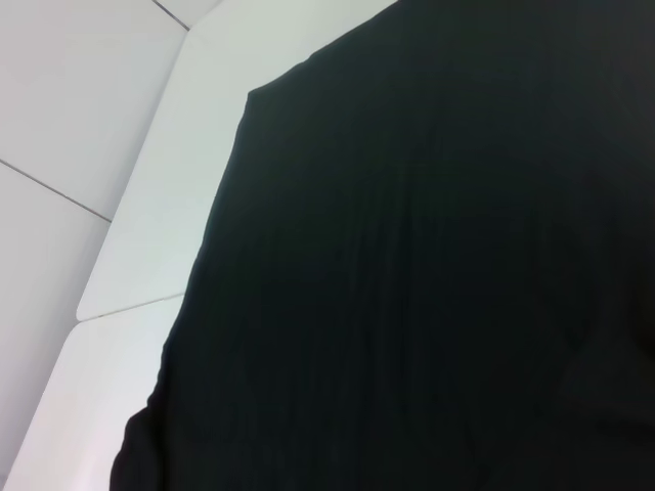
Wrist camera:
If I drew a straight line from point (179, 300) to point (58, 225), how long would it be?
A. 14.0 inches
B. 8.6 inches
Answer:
A
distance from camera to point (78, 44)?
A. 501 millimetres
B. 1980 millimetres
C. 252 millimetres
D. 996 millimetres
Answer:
D
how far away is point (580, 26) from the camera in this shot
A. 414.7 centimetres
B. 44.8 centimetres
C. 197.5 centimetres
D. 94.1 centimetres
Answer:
B
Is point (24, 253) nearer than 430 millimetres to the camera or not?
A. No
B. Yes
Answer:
A
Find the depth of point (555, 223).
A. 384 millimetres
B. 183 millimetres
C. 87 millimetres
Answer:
A
